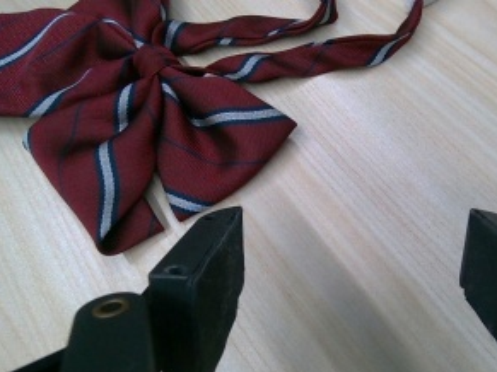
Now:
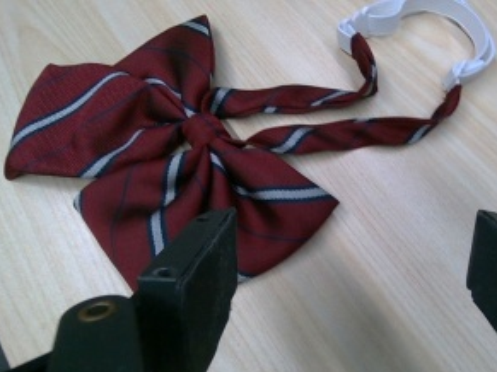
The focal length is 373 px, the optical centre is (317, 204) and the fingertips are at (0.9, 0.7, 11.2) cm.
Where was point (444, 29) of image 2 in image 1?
out of view
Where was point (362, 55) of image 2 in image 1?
out of view
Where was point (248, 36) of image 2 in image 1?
out of view
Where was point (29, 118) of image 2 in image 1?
out of view
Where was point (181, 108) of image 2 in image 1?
[132, 41]
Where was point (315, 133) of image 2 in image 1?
[271, 60]
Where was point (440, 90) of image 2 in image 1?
[402, 12]
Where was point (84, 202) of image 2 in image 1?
[32, 139]
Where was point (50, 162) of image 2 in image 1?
out of view
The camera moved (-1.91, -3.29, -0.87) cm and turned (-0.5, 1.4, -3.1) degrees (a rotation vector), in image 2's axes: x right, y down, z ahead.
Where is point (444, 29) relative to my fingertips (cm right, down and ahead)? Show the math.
Same point in image 1: out of view, so can't triangulate
Estimated depth ~ 19.2 cm
Right of the camera = (x - centre x) * depth / focal length = (444 - 317) * 19.2 / 373 = 6.5 cm
Down from the camera = (y - centre y) * depth / focal length = (29 - 204) * 19.2 / 373 = -9.0 cm
From the fingertips = (right, down, depth) - fingertips = (6.5, -9.0, 19.2) - (0.9, 0.7, 11.2) = (5.6, -9.7, 8.0) cm
If I closed now, would that point be between the fingertips? no
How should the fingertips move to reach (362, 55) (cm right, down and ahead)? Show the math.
Same point in image 1: out of view, so can't triangulate
Estimated depth ~ 16.8 cm
Right of the camera = (x - centre x) * depth / focal length = (362 - 317) * 16.8 / 373 = 2.0 cm
Down from the camera = (y - centre y) * depth / focal length = (55 - 204) * 16.8 / 373 = -6.7 cm
From the fingertips = (right, down, depth) - fingertips = (2.0, -6.7, 16.8) - (0.9, 0.7, 11.2) = (1.1, -7.4, 5.6) cm
If I closed now, would that point be between the fingertips? no
